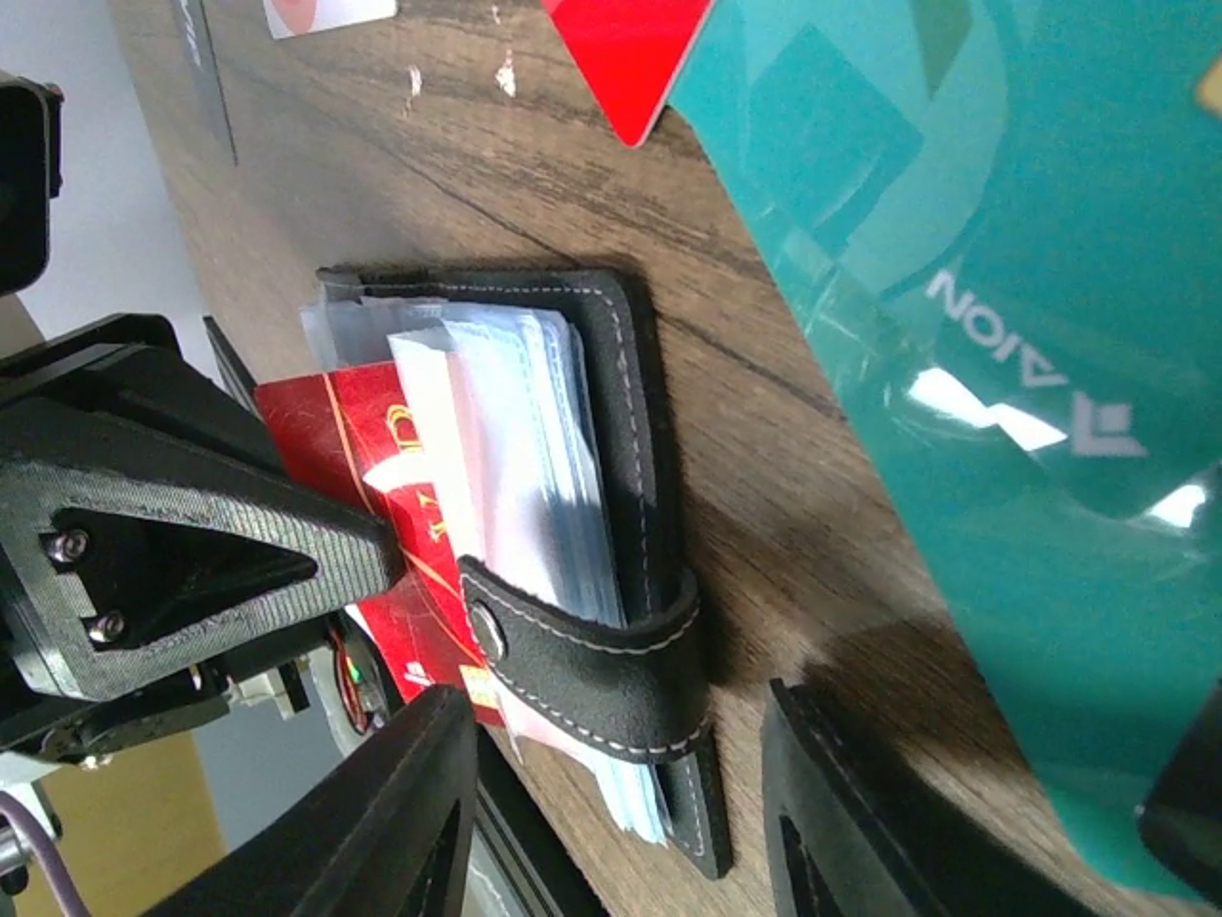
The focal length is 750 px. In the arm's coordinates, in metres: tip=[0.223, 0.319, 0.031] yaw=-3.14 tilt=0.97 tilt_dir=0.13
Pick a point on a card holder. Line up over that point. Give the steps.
Card holder: at (625, 692)
Going straight down, the gripper lands at: (633, 719)
Offset right in the image ≈ -0.001 m
Offset up in the image ≈ 0.005 m
Image right, in the arm's axes = (cos(yaw), sin(yaw)) = (cos(-3.14), sin(-3.14)) = (-1.000, -0.002)
Image up, in the arm's axes = (-sin(yaw), cos(yaw)) = (0.002, -1.000)
Move = offset right × image right + offset up × image up = -0.001 × (-1.000, -0.002) + 0.005 × (0.002, -1.000) = (0.001, -0.005) m
New position = tip + move = (0.223, 0.319) + (0.001, -0.005) = (0.224, 0.314) m
Length of the move = √(0.001² + (-0.005)²) = 0.005 m
Already lined up (within 0.02 m)? 0.005 < 0.02, so yes
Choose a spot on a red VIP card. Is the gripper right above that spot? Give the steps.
Red VIP card: at (631, 46)
Going straight down, the gripper lands at: (633, 719)
Offset right in the image ≈ -0.020 m
Offset up in the image ≈ 0.076 m
Image right, in the arm's axes = (cos(yaw), sin(yaw)) = (cos(-3.14), sin(-3.14)) = (-1.000, -0.002)
Image up, in the arm's axes = (-sin(yaw), cos(yaw)) = (0.002, -1.000)
Move = offset right × image right + offset up × image up = -0.020 × (-1.000, -0.002) + 0.076 × (0.002, -1.000) = (0.020, -0.076) m
New position = tip + move = (0.223, 0.319) + (0.020, -0.076) = (0.243, 0.243) m
Length of the move = √(0.020² + (-0.076)²) = 0.079 m
Lined up (within 0.02 m)? 0.079 ≥ 0.02, so no
